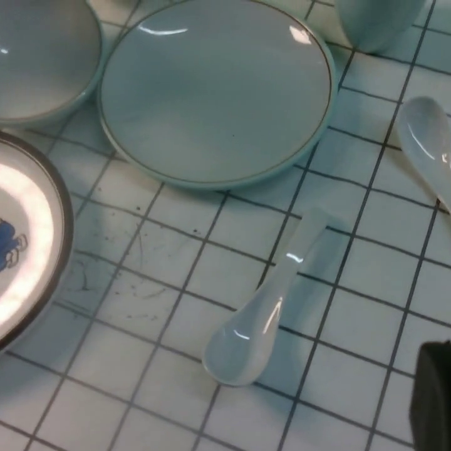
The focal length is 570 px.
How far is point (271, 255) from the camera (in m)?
0.398
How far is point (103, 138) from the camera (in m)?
0.445
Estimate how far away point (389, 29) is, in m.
0.434
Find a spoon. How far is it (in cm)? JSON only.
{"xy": [265, 306], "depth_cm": 37.9}
